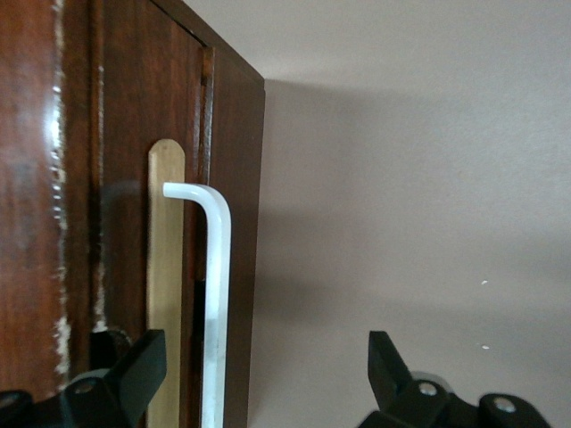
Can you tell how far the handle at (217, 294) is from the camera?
16.7 centimeters or so.
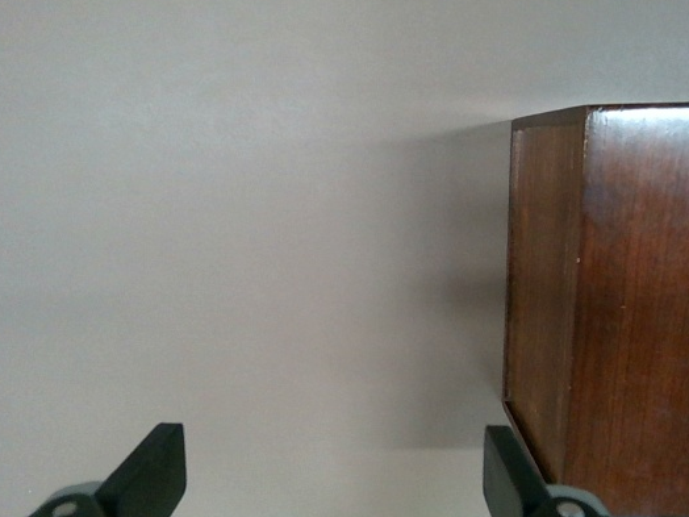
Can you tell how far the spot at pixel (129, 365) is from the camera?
65.3 centimeters or so.
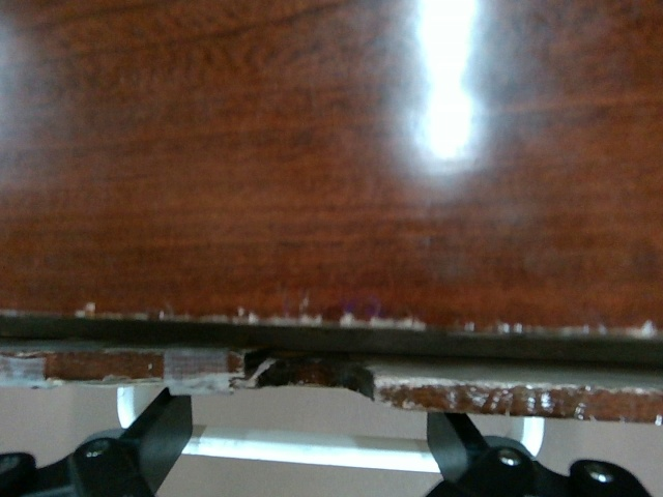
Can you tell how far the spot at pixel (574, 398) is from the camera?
9.5 centimeters or so.
